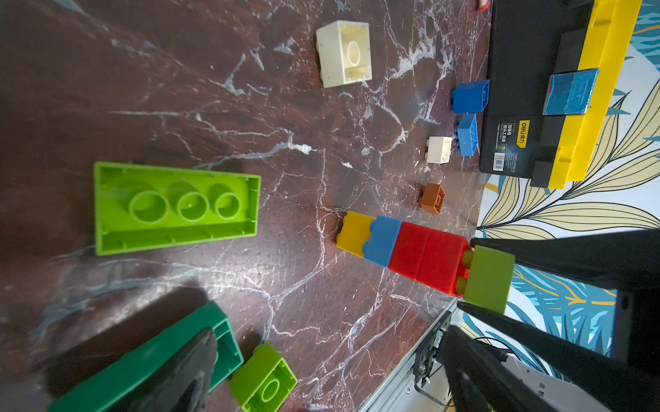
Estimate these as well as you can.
For the dark green brick at <149, 353> versus the light green brick at <488, 280>, closer to the camera is the dark green brick.
The longest visible dimension of the light green brick at <488, 280> is 31mm.
The distance from the dark green brick at <149, 353> to the light green brick at <488, 280> is 171mm.
